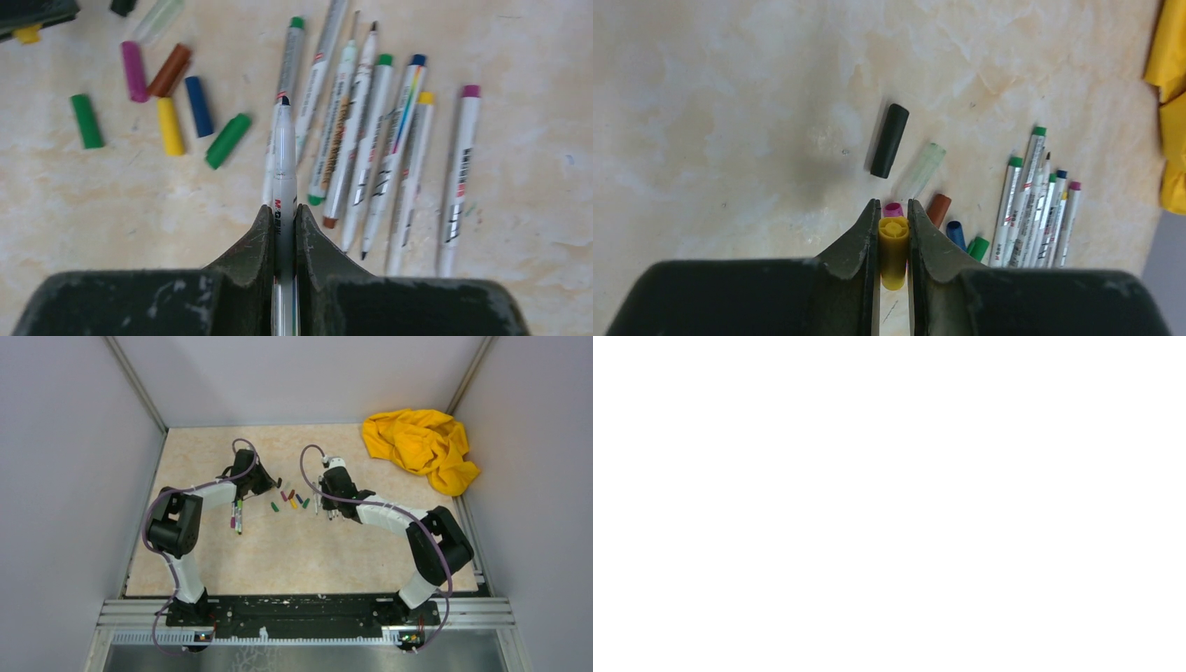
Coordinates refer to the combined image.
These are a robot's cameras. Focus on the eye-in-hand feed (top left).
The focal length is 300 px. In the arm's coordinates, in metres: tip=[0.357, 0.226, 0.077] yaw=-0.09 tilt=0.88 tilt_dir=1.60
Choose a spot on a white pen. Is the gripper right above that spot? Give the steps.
White pen: at (284, 154)
Spot straight below the gripper: (302, 200)
Offset right in the picture: about 0.000 m
Offset up in the picture: about 0.027 m
Picture right, in the arm's axes = (cos(yaw), sin(yaw)) = (cos(-0.09), sin(-0.09)) = (0.996, -0.090)
Picture up, in the arm's axes = (-sin(yaw), cos(yaw)) = (0.090, 0.996)
Move = offset right * picture right + offset up * picture up = 0.000 * (0.996, -0.090) + 0.027 * (0.090, 0.996) = (0.002, 0.027) m
Goal = tip + move = (0.357, 0.226) + (0.002, 0.027) = (0.359, 0.253) m
Length of the move = sqrt(0.002^2 + 0.027^2) = 0.027 m
Lined up (within 0.02 m)? 0.027 >= 0.02, so no
